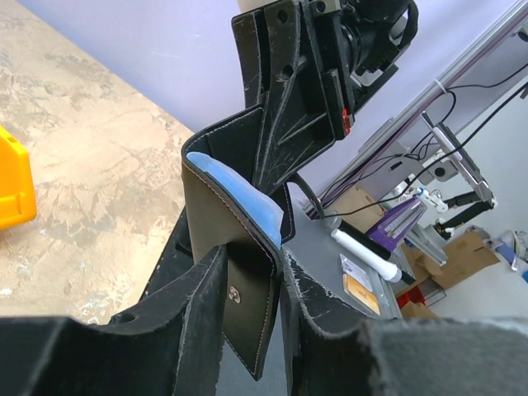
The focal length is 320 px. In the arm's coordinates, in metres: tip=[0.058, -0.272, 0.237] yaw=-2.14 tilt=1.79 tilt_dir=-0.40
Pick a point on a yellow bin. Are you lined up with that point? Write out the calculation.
Yellow bin: at (17, 190)
Spot straight below the gripper: (251, 253)
Error right in the picture ~ -0.145 m
Error up in the picture ~ 0.147 m
Picture right, in the arm's axes = (cos(yaw), sin(yaw)) = (cos(-2.14), sin(-2.14)) = (-0.539, -0.842)
Picture up, in the arm's axes = (-sin(yaw), cos(yaw)) = (0.842, -0.539)
Move = error right * picture right + error up * picture up = -0.145 * (-0.539, -0.842) + 0.147 * (0.842, -0.539) = (0.202, 0.043) m
Goal = tip + move = (0.058, -0.272) + (0.202, 0.043) = (0.260, -0.229) m
Distance to move = sqrt(0.202**2 + 0.043**2) = 0.207 m
Lined up (within 0.02 m)? 0.207 >= 0.02, so no
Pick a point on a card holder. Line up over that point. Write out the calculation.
Card holder: at (219, 222)
Spot straight below the gripper: (251, 253)
Error right in the picture ~ -0.020 m
Error up in the picture ~ 0.004 m
Picture right, in the arm's axes = (cos(yaw), sin(yaw)) = (cos(-2.14), sin(-2.14)) = (-0.539, -0.842)
Picture up, in the arm's axes = (-sin(yaw), cos(yaw)) = (0.842, -0.539)
Move = error right * picture right + error up * picture up = -0.020 * (-0.539, -0.842) + 0.004 * (0.842, -0.539) = (0.014, 0.015) m
Goal = tip + move = (0.058, -0.272) + (0.014, 0.015) = (0.072, -0.257) m
Distance to move = sqrt(0.014**2 + 0.015**2) = 0.021 m
Lined up before the move (within 0.02 m)? 0.021 >= 0.02, so no
